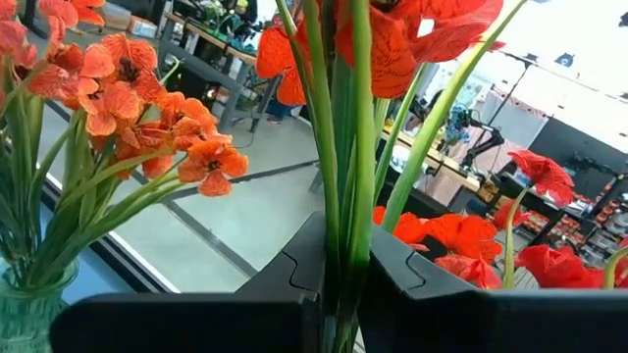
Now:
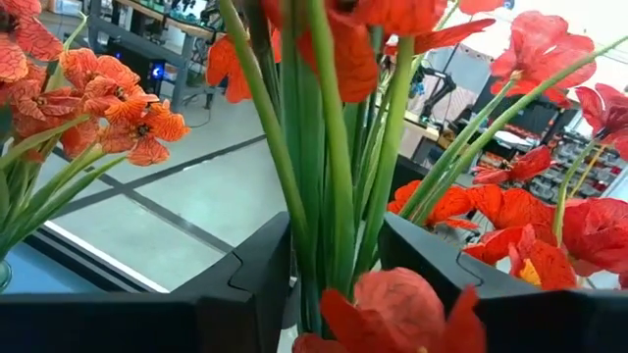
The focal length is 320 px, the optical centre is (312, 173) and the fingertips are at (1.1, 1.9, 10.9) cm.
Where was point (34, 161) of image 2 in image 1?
[120, 178]
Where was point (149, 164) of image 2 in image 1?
[214, 194]
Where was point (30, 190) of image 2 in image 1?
[110, 201]
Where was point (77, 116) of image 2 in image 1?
[162, 146]
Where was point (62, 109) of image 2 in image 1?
[153, 140]
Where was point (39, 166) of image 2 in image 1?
[121, 182]
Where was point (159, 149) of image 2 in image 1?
[224, 183]
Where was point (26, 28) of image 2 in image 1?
[144, 79]
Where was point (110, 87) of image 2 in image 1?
[195, 128]
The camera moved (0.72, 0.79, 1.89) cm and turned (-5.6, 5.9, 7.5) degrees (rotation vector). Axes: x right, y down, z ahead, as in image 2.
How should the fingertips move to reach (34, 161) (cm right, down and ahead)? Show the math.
Match in image 1: (120, 178)
Lens distortion: small
With the camera's turn undone = (120, 178) rotated by (5.6, -5.9, -7.5) degrees = (73, 175)
Disparity in x = 73 - 34 = 39 px
Pixels from centre = 73 - 312 = -239 px
Depth = (focal length · move right - pixels from centre · move ahead) / disparity = (320 · 0.72 - (-239) · 1.89) / 39 = (230.4 - (-451.71)) / 39 = 682.11 / 39 = 17.5 cm
Right of the camera ≈ -15.4 cm
Down from the camera ≈ -0.7 cm
Offset = (right, down, depth) - fingertips = (-15.4, -0.7, 17.5) - (1.1, 1.9, 10.9) = (-16.5, -2.6, 6.6) cm
Between the fingers? no
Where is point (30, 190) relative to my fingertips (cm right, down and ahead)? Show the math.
Match in image 1: (110, 201)
Lens distortion: small
With the camera's turn undone = (110, 201) rotated by (5.6, -5.9, -7.5) degrees = (66, 201)
Disparity in x = 66 - 30 = 36 px
Pixels from centre = 66 - 312 = -246 px
Depth = (focal length · move right - pixels from centre · move ahead) / disparity = (320 · 0.72 - (-246) · 1.89) / 36 = (230.4 - (-464.94)) / 36 = 695.34 / 36 = 19.3 cm
Right of the camera ≈ -17.3 cm
Down from the camera ≈ 1.1 cm
Offset = (right, down, depth) - fingertips = (-17.3, 1.1, 19.3) - (1.1, 1.9, 10.9) = (-18.4, -0.8, 8.4) cm
Between the fingers? no
